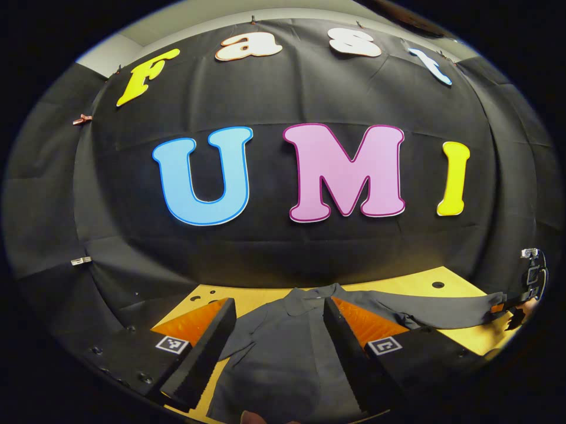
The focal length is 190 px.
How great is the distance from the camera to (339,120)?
46.7cm

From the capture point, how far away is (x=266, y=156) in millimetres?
503

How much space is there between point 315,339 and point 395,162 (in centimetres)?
60.2

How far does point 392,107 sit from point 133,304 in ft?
4.382

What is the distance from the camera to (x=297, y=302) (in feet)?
1.855

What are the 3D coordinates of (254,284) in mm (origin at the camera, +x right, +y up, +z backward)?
(-112, -321, -685)

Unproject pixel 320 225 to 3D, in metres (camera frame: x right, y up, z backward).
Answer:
(0.113, -0.045, -0.557)

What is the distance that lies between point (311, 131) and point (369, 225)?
0.365 metres

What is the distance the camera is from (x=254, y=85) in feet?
1.475

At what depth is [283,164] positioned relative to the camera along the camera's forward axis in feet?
1.664

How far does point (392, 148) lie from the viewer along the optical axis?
1.533ft

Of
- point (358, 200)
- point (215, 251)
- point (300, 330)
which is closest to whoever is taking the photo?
point (300, 330)

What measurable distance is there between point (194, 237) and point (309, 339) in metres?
0.505

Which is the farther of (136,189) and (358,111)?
(136,189)

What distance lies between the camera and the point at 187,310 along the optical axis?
21.16 inches

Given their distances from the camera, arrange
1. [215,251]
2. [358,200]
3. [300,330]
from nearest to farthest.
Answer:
[300,330]
[358,200]
[215,251]

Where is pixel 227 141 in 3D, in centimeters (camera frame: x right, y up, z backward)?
(-15.6, 22.9, -48.8)

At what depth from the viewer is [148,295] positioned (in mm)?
604

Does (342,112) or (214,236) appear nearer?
(342,112)

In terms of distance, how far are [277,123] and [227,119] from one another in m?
0.147

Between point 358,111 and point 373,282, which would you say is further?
point 373,282

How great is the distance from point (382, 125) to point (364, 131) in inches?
2.67

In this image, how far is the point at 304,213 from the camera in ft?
1.772
